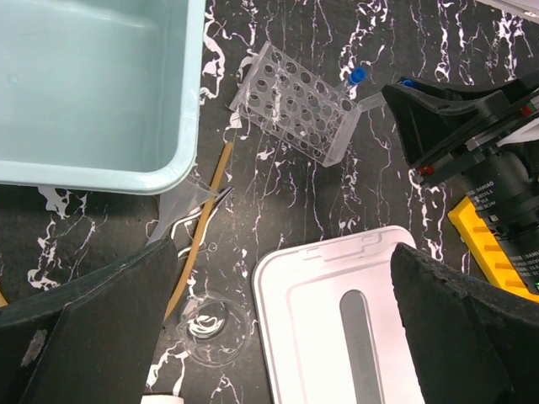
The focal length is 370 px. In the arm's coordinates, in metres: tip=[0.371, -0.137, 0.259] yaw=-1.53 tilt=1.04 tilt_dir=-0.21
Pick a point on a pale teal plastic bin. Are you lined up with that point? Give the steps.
Pale teal plastic bin: at (68, 76)
Where the gripper would land if it went straight down: (194, 247)
Offset right in the image: about -0.119 m
Offset up in the image: about 0.159 m
Image right, in the arm's axes = (cos(yaw), sin(yaw)) = (cos(-1.53), sin(-1.53)) = (0.041, -0.999)
Image up, in the arm's axes = (-sin(yaw), cos(yaw)) = (0.999, 0.041)
Move = offset right * image right + offset up * image up = -0.119 * (0.041, -0.999) + 0.159 * (0.999, 0.041) = (0.154, 0.125) m
Goal = tip + move = (0.371, -0.137) + (0.154, 0.125) = (0.525, -0.012) m
Distance to move = sqrt(0.154^2 + 0.125^2) = 0.198 m
Lined up (within 0.02 m)? 0.198 >= 0.02, so no
